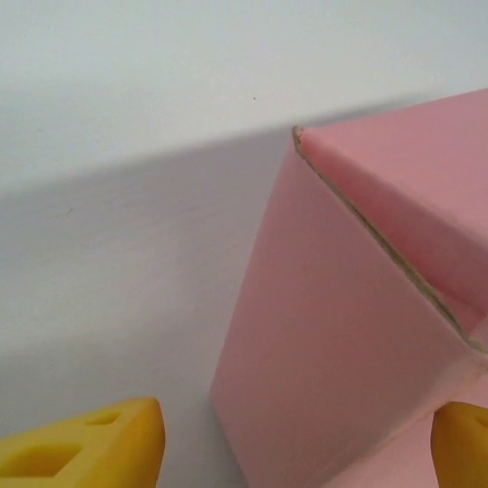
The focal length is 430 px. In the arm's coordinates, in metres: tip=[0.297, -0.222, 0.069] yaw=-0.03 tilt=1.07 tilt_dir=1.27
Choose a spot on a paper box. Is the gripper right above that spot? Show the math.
Paper box: at (407, 217)
Where the gripper would land: (307, 420)
Error right in the image ≈ -0.009 m, after correcting for the viewing angle (in raw pixels, the point is right of the landing spot)
Error up in the image ≈ 0.018 m
Image right, in the arm's axes = (cos(yaw), sin(yaw)) = (cos(-0.03), sin(-0.03)) = (1.000, -0.030)
Image up, in the arm's axes = (-sin(yaw), cos(yaw)) = (0.030, 1.000)
Move = error right * image right + error up * image up = -0.009 * (1.000, -0.030) + 0.018 * (0.030, 1.000) = (-0.008, 0.018) m
Target = tip + move = (0.297, -0.222) + (-0.008, 0.018) = (0.289, -0.204) m
Length of the move = sqrt((-0.008)^2 + 0.018^2) = 0.01970 m
Lined up (within 0.02 m)? 0.01970 < 0.02, so yes
